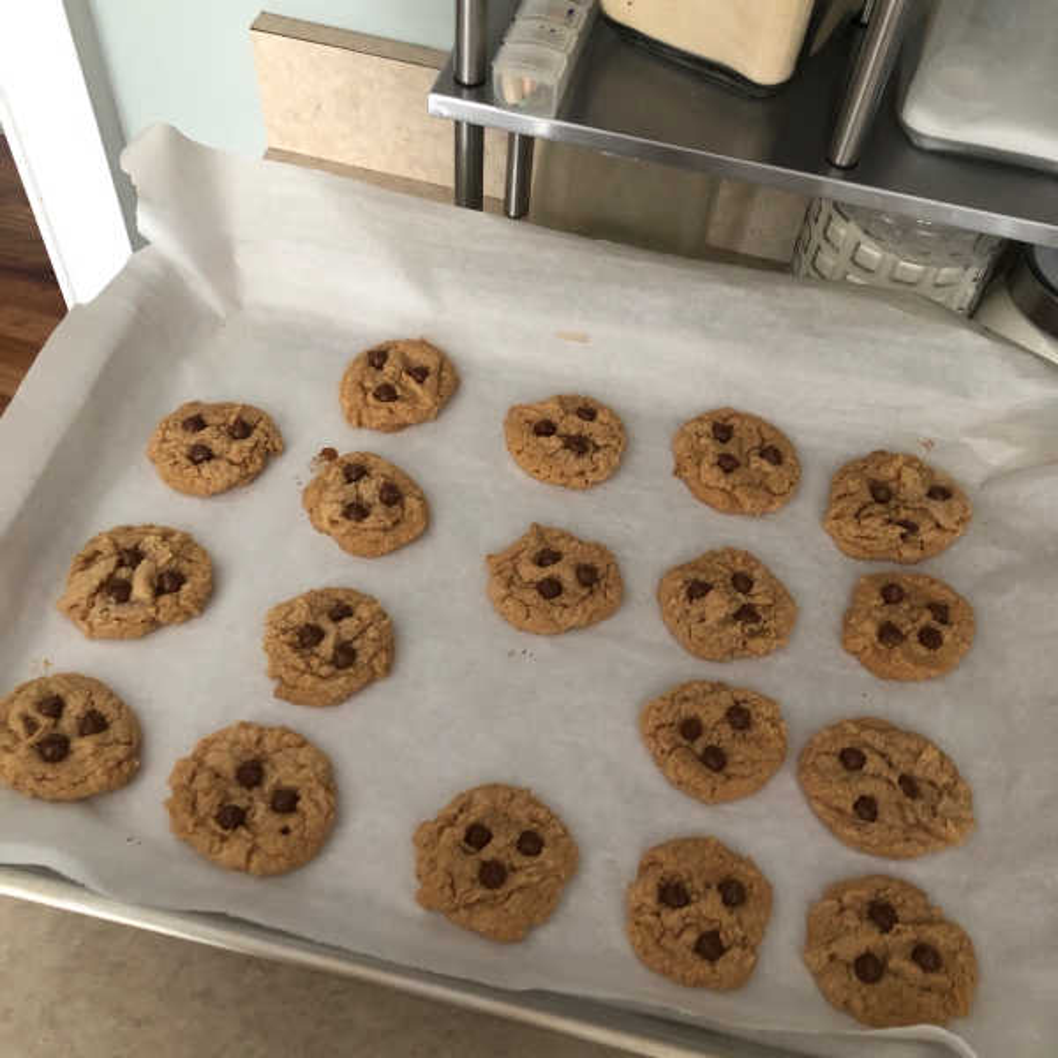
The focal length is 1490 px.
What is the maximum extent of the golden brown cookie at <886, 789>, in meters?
0.067 meters
